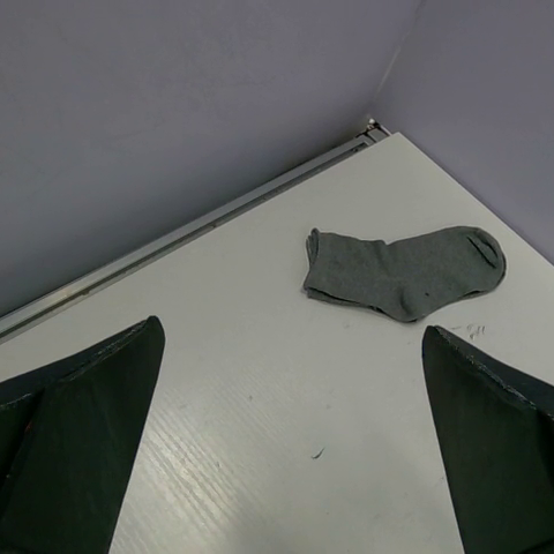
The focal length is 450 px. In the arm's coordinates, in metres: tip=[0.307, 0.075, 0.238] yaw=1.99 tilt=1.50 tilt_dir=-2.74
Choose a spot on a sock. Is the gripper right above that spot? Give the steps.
Sock: pixel (405, 279)
Where the gripper would land: (206, 476)
Offset right in the image ≈ 0.171 m
Offset up in the image ≈ 0.199 m
Image right, in the arm's axes = (cos(yaw), sin(yaw)) = (cos(1.99), sin(1.99)) = (-0.407, 0.913)
Image up, in the arm's axes = (-sin(yaw), cos(yaw)) = (-0.913, -0.407)
Move = offset right * image right + offset up * image up = 0.171 * (-0.407, 0.913) + 0.199 * (-0.913, -0.407) = (-0.251, 0.075) m
Target = tip + move = (0.307, 0.075) + (-0.251, 0.075) = (0.056, 0.150) m
Length of the move = sqrt((-0.251)^2 + 0.075^2) = 0.262 m
Lined up (within 0.02 m)? 0.262 >= 0.02, so no
